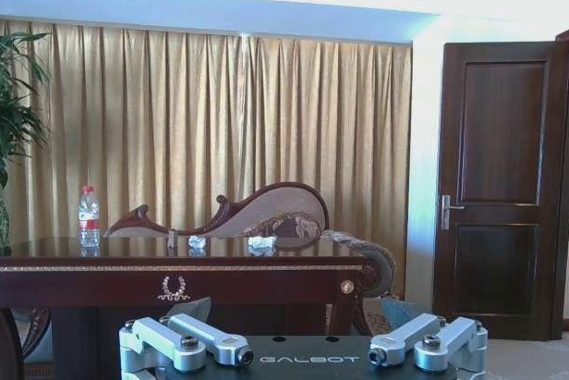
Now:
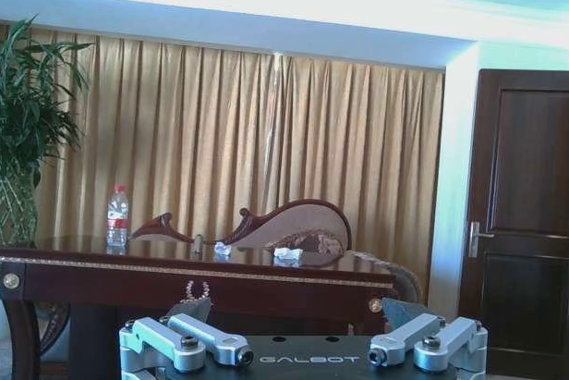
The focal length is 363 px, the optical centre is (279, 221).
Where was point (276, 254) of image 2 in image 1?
[250, 243]
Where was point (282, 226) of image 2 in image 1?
[259, 210]
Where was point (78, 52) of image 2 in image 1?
[35, 43]
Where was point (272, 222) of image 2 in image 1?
[250, 207]
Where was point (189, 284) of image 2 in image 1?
[165, 280]
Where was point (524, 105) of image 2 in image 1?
[488, 78]
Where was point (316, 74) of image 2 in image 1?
[285, 54]
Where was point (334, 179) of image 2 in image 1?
[309, 160]
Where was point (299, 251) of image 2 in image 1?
[273, 239]
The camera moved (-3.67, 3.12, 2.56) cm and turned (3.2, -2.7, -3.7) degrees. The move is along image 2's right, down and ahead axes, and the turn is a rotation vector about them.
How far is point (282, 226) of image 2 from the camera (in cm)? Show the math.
Same point in image 1: (259, 210)
Lens distortion: small
Corrected for the turn = (259, 210) rotated by (-3.2, 2.7, 3.7) degrees = (276, 230)
Parallax in x = 276 − 282 = -6 px, too small to triangulate
Depth ≈ 262.9 cm
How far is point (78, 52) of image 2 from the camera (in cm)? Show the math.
Same point in image 1: (35, 43)
Lens distortion: small
Corrected for the turn = (35, 43) rotated by (-3.2, 2.7, 3.7) degrees = (75, 58)
Parallax in y = 58 − 52 = 6 px, too small to triangulate
Depth ≈ 303.2 cm
